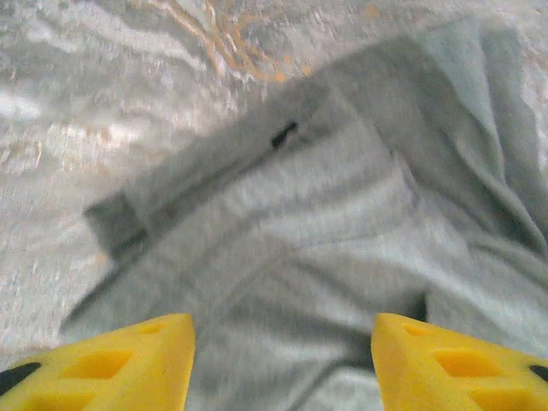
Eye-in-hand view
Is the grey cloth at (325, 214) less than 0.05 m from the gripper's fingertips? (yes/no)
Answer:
no
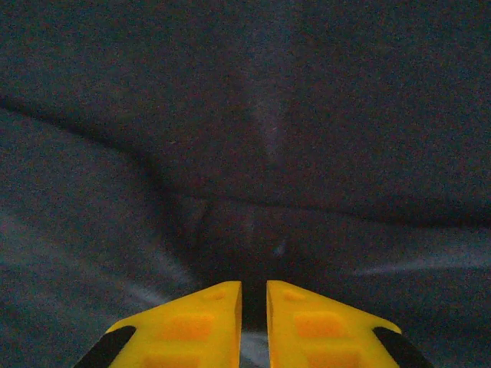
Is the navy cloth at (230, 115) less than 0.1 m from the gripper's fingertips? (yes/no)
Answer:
yes
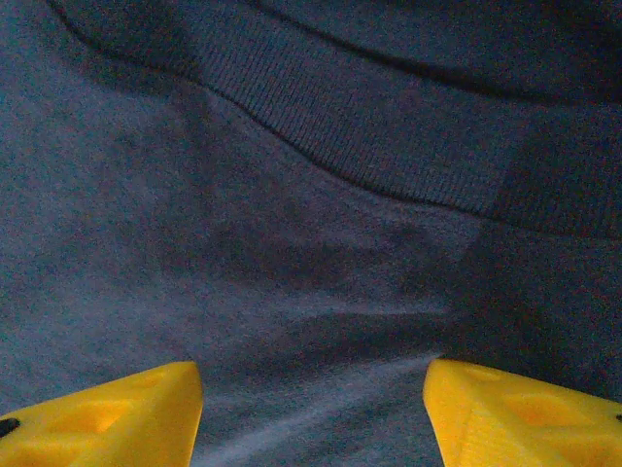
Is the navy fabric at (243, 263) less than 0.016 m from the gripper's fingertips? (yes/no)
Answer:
no
